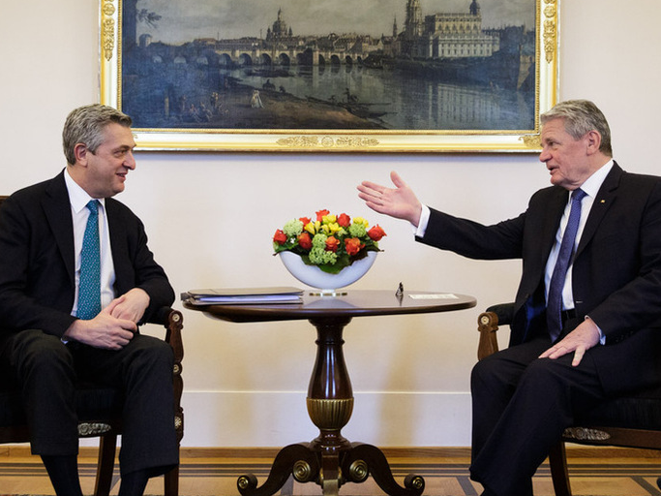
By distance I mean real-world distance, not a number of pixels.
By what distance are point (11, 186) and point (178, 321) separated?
67.4 inches

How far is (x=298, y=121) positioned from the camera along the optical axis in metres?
4.48

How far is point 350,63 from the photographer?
4472 mm

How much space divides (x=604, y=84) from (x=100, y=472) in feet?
9.68

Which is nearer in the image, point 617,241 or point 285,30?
point 617,241

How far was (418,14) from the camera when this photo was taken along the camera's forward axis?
14.7ft

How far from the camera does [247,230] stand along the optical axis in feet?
14.9

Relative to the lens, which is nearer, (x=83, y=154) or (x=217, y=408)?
(x=83, y=154)

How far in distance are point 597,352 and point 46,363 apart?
69.0 inches

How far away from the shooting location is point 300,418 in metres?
4.54

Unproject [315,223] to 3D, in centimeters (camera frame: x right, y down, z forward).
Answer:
(-5, -9, 340)

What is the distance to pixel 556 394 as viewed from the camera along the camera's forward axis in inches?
114

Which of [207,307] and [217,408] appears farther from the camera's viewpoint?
[217,408]

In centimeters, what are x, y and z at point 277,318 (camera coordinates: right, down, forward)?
(-18, 24, 314)

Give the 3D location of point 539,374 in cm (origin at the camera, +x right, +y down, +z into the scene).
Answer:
(66, 40, 291)

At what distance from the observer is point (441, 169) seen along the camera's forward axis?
4538mm

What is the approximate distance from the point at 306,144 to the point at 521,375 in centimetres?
181

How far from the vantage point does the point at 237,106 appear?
176 inches

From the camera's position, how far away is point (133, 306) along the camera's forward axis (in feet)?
10.5

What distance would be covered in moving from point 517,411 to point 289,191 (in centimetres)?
199

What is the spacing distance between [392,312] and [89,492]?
1602mm
